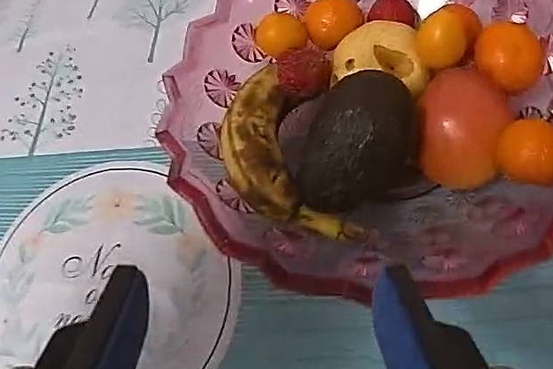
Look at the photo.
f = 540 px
Were the wrist camera rolled upside down about its lens axis, would the banana show up to the left or right of the avocado?
right
Explaining to a person looking back at the camera: is the banana on their left or right relative to the avocado?
right
Going by the picture, should the oranges be shifted right or left to make it more off-centre?
right
Suppose the picture is shown in a mirror. Does the oranges then appear on the right?
no
